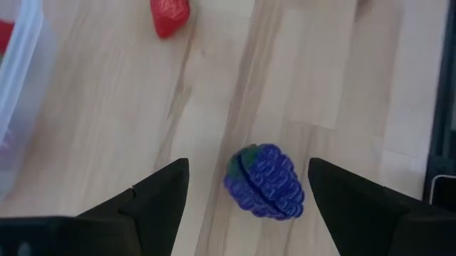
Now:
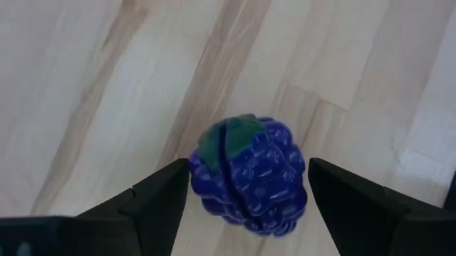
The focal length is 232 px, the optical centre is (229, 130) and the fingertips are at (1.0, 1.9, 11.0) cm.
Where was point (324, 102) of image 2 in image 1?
[316, 126]
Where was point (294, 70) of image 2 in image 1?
[291, 110]
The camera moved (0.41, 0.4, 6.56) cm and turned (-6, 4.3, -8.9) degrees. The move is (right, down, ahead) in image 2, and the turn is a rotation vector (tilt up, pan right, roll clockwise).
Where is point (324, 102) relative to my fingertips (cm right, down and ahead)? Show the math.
In image 1: (316, 126)
Lens distortion: small
With the camera's turn undone = (316, 126) rotated by (6, -4.3, 8.9) degrees = (298, 114)
Parallax in x = 298 - 324 = -26 px
Pixels from centre = 298 - 229 = 69 px
Depth = (focal length · move right - pixels from centre · move ahead) / parallax = (232 · 0.41 - 69 · 6.56) / (-26) = (95.12 - 452.64) / (-26) = -357.52 / (-26) = 13.8 cm
Right of the camera = (x - centre x) · depth / focal length = (324 - 229) · 13.8 / 232 = 5.7 cm
Down from the camera = (y - centre y) · depth / focal length = (102 - 130) · 13.8 / 232 = -1.7 cm
From the fingertips = (right, down, depth) - fingertips = (5.7, -1.7, 13.8) - (1.0, 1.9, 11.0) = (4.7, -3.6, 2.8) cm
Would the fingertips close on that exact spot? no
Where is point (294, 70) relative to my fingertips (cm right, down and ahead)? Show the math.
In image 1: (291, 110)
Lens distortion: small, but the point shifts too little to triangulate reliably
Depth ≈ 13.4 cm
Right of the camera = (x - centre x) · depth / focal length = (294 - 229) · 13.4 / 232 = 3.8 cm
Down from the camera = (y - centre y) · depth / focal length = (70 - 130) · 13.4 / 232 = -3.5 cm
From the fingertips = (right, down, depth) - fingertips = (3.8, -3.5, 13.4) - (1.0, 1.9, 11.0) = (2.8, -5.4, 2.4) cm
Would the fingertips close on that exact spot? no
